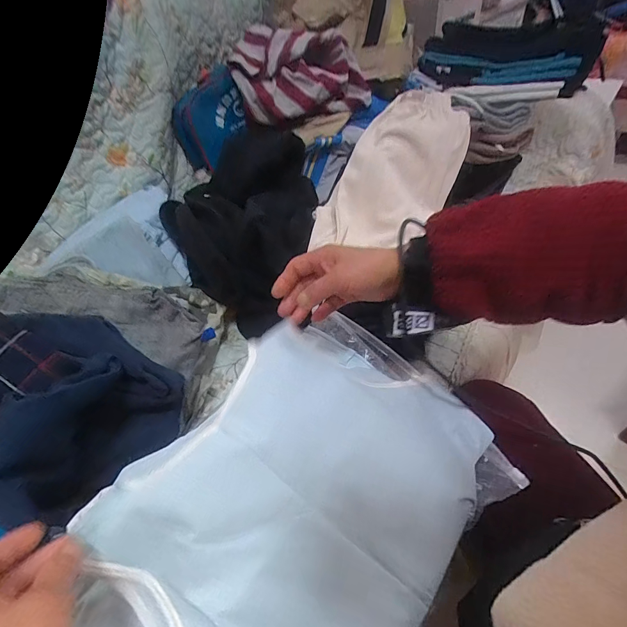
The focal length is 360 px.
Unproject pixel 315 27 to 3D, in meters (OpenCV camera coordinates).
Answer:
(0.005, -0.685, 0.867)

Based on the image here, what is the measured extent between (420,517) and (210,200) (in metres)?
0.624

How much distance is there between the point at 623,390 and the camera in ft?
3.107

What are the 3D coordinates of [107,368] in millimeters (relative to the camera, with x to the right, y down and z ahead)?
(-223, 60, 391)

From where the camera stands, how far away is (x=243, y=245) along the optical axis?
1.889 ft

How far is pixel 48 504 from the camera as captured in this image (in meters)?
0.357

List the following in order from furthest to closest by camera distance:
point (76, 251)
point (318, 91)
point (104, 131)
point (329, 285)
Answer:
point (318, 91) > point (104, 131) > point (76, 251) > point (329, 285)

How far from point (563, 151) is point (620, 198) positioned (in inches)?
33.99

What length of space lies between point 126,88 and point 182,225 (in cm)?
32.9

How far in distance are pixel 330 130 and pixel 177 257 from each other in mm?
454

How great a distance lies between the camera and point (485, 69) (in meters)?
0.929

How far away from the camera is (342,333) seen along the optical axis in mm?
502

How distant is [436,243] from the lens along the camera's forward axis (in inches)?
12.11

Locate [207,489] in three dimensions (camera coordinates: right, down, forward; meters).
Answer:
(-0.082, 0.135, 0.280)

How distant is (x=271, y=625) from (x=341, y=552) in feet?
0.218

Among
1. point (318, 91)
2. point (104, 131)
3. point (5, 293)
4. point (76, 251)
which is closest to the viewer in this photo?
point (5, 293)

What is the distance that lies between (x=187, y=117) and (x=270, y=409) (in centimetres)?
66.0

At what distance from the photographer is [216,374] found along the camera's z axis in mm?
572

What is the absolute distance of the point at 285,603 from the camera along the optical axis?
0.258 m

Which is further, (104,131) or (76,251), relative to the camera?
(104,131)

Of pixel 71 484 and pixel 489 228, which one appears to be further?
pixel 71 484

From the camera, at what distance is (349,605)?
264mm

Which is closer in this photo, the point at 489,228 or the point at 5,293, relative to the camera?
the point at 489,228
